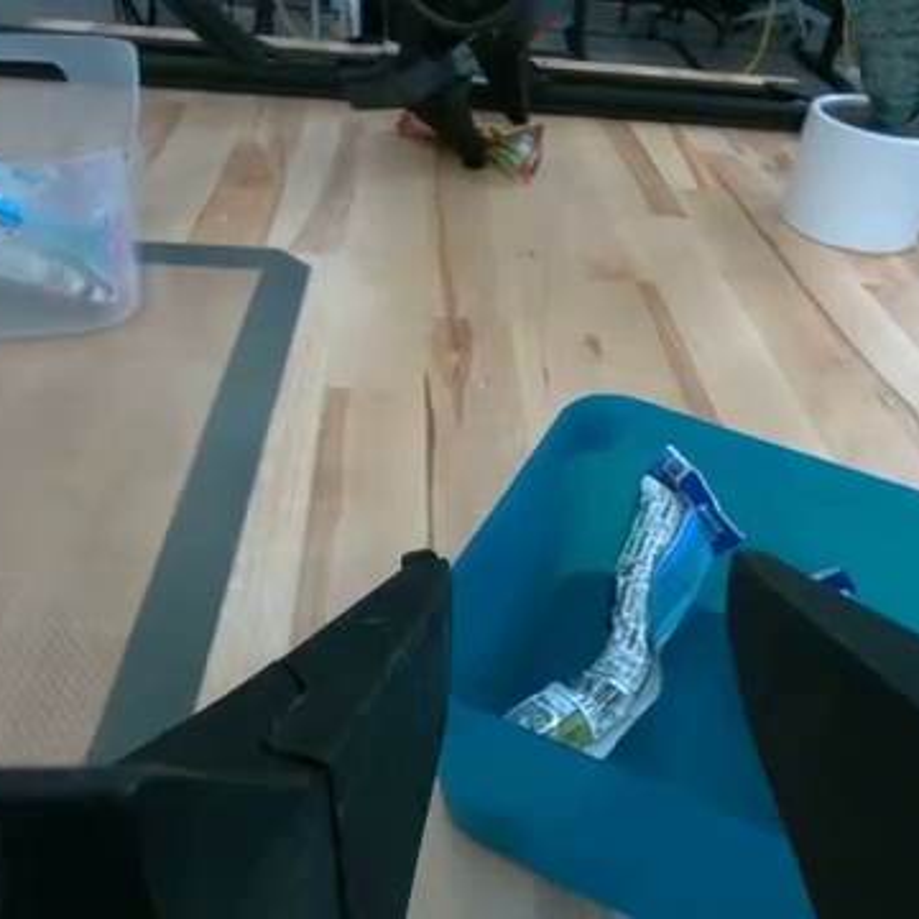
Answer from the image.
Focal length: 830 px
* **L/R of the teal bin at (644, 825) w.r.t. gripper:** right
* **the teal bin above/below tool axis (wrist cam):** 0.079 m down
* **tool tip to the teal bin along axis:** 0.041 m
